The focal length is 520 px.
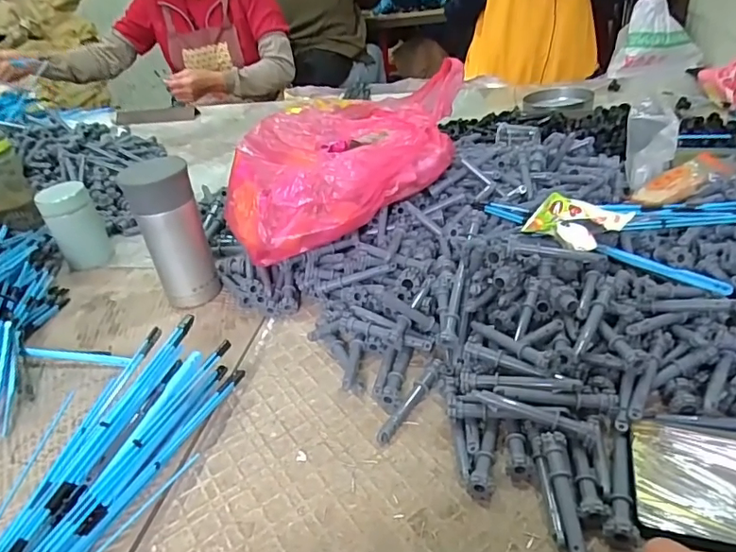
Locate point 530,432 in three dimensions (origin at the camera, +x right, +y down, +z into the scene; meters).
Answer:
(0.129, 0.124, 0.415)

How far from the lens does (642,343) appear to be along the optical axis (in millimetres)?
458

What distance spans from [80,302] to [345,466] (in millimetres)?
447

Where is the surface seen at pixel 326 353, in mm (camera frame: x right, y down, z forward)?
(-43, 81, 547)

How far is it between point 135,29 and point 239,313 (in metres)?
1.251

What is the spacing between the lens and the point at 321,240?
611mm

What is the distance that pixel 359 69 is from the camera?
1.985m

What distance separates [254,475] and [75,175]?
709mm

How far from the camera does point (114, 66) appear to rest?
1540 mm

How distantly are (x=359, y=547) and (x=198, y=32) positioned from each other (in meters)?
1.475

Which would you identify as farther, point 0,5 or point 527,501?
point 0,5

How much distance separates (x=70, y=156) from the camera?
0.926m

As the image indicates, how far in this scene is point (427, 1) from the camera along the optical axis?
215.1cm

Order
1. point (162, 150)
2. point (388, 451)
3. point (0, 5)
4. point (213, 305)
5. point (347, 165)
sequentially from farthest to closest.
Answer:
point (0, 5)
point (162, 150)
point (213, 305)
point (347, 165)
point (388, 451)

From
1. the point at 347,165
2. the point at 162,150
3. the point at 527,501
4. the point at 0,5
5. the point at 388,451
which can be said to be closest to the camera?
the point at 527,501

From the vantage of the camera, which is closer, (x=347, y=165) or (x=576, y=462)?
(x=576, y=462)

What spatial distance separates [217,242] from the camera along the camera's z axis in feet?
2.427

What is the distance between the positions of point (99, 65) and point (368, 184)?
4.302ft

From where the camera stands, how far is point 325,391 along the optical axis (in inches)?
19.75

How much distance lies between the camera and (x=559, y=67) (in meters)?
1.758

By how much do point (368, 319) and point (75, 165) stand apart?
669 mm

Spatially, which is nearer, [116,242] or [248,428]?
[248,428]

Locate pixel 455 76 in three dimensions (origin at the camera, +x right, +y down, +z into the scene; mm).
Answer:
(110, -251, 659)
